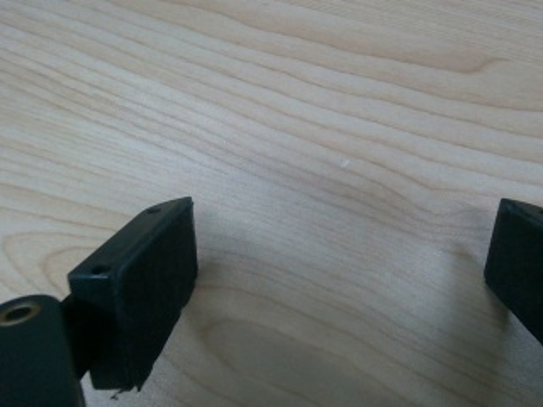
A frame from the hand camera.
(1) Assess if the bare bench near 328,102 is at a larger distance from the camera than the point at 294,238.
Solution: yes
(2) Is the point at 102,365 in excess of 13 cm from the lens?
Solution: no
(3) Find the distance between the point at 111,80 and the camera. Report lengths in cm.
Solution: 14.4
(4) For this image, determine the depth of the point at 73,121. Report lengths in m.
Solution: 0.136
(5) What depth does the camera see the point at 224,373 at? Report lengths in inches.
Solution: 3.7
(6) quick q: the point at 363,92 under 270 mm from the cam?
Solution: yes
